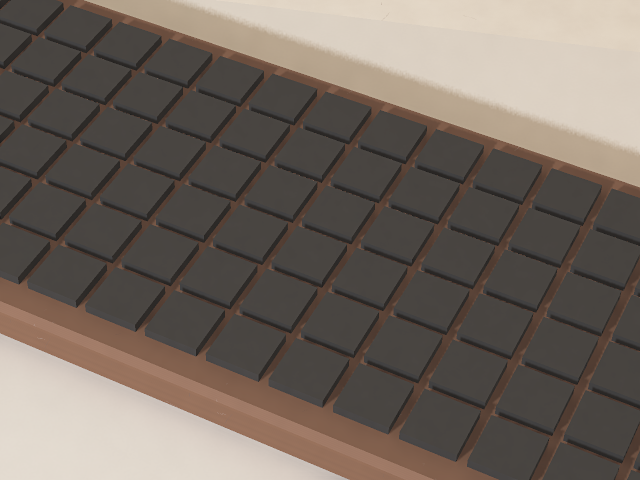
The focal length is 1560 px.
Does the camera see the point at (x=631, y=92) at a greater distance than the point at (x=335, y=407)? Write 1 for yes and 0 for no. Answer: 1
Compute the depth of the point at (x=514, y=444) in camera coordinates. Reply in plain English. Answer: It's about 399 mm away.
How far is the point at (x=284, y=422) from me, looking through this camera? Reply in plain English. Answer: That's 408 mm.
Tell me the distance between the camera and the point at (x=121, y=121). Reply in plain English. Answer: Roughly 482 mm.
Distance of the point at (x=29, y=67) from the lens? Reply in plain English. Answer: It's about 499 mm away.
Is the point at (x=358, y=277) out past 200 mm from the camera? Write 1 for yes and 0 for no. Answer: 1
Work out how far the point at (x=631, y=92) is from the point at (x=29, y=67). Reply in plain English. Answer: Around 198 mm, point to point.
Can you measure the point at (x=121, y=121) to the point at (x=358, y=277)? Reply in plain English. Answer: About 96 mm.
